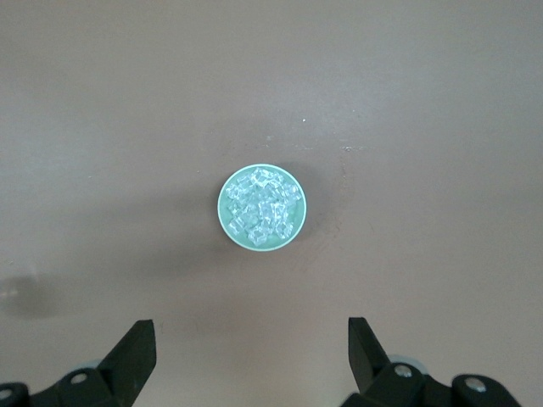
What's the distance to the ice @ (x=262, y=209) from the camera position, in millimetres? about 511 millimetres
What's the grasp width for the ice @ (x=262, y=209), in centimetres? about 9.7 centimetres
